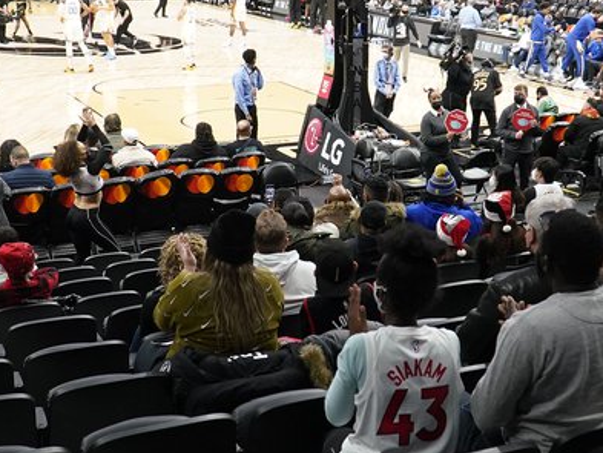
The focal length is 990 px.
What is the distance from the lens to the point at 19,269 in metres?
5.88

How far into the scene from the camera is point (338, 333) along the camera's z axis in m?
4.33

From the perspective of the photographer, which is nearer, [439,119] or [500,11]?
[439,119]

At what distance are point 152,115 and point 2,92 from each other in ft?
11.1

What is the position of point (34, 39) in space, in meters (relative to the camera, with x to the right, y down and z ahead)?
(-6.59, -4.64, 24.87)

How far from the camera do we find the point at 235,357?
4158 millimetres

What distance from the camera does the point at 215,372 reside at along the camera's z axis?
4.10 m

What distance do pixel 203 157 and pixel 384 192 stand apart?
417 centimetres

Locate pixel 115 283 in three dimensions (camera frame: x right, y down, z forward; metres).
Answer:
(-1.31, 0.40, 7.18)

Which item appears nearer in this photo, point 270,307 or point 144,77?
point 270,307

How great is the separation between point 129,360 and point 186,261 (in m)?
0.62

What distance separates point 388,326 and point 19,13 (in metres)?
22.8

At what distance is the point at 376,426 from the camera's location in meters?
3.22

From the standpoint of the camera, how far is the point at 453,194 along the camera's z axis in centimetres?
747

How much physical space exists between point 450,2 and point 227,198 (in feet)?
60.6

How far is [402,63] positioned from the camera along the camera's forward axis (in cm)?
2089

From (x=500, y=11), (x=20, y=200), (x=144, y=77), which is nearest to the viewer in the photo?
(x=20, y=200)

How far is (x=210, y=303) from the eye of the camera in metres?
4.18

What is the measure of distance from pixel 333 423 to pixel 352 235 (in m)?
3.66

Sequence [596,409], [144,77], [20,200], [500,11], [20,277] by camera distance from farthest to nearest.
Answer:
1. [500,11]
2. [144,77]
3. [20,200]
4. [20,277]
5. [596,409]

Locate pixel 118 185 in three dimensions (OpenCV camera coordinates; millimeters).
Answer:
(-1777, -408, 9821)

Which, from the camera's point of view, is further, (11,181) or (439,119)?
(439,119)

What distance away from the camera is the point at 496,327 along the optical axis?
13.2 ft
